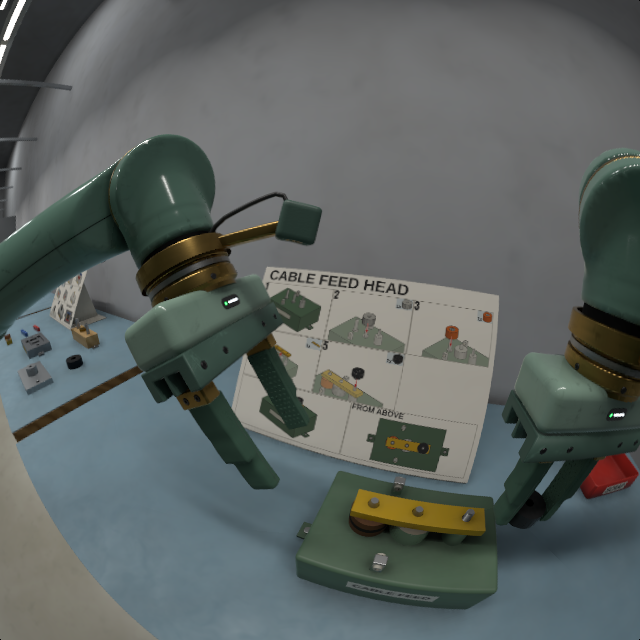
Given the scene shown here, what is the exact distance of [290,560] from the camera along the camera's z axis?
0.225 meters

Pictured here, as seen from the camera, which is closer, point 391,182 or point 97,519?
point 97,519

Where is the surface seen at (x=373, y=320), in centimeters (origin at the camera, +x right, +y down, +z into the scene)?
(8.5, 0.1, 42.7)

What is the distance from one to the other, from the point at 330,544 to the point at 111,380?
0.644 metres

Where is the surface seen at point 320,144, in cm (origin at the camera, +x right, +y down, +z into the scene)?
(0.1, -39.4, 52.4)

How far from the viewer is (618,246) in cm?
6.8

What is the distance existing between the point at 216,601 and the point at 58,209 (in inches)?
14.82

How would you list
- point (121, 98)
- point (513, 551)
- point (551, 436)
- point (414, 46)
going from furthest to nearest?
point (121, 98) → point (414, 46) → point (513, 551) → point (551, 436)

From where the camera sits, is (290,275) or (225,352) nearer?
(225,352)

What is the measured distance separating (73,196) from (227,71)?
0.775 metres

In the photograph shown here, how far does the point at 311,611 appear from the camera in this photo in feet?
0.533

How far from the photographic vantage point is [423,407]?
1.224 feet

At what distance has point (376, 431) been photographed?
38.5 cm

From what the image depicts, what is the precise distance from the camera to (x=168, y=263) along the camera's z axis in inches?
5.34

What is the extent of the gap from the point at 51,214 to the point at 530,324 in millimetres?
736

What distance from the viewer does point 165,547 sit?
20.8 cm

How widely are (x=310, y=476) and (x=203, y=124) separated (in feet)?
2.972

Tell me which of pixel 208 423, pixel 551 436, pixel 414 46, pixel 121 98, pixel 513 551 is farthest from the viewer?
pixel 121 98

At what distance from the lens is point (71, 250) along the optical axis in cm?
12.3

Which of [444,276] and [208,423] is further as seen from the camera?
[444,276]

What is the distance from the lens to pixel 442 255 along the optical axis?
0.507m

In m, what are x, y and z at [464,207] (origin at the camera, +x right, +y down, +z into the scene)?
(0.290, -0.225, 0.461)

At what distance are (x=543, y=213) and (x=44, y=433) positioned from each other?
110.2 centimetres
